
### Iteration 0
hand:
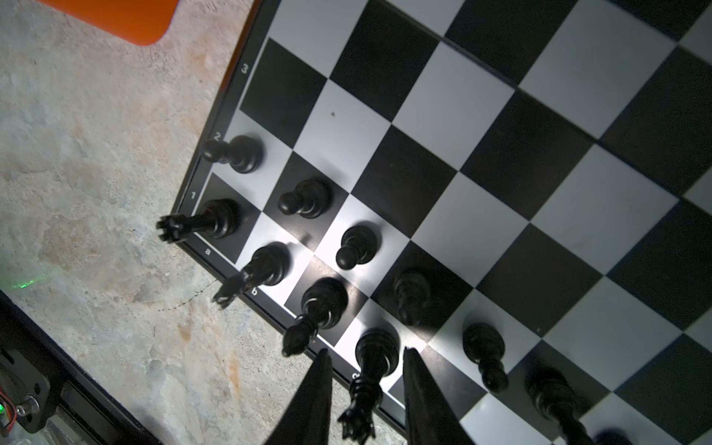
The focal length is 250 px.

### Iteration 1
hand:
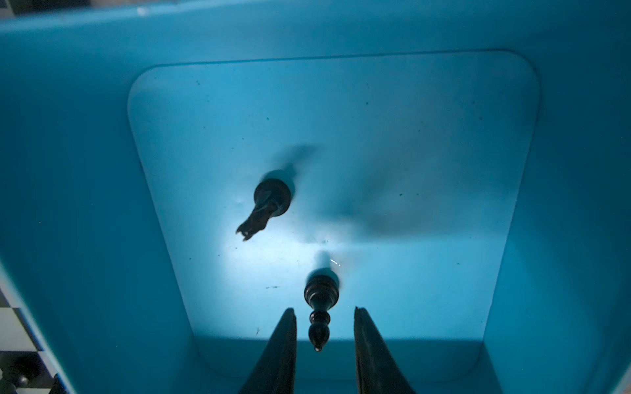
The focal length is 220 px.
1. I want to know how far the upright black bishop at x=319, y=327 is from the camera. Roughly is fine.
103 mm
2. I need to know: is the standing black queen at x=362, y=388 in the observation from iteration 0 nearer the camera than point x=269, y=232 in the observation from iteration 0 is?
yes
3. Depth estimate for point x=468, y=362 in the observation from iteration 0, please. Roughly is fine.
107 mm
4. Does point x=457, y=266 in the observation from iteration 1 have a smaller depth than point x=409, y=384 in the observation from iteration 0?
no
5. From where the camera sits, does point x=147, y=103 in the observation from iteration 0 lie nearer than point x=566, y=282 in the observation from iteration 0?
no
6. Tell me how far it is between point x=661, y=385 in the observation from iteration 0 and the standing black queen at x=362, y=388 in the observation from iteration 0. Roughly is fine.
112 mm
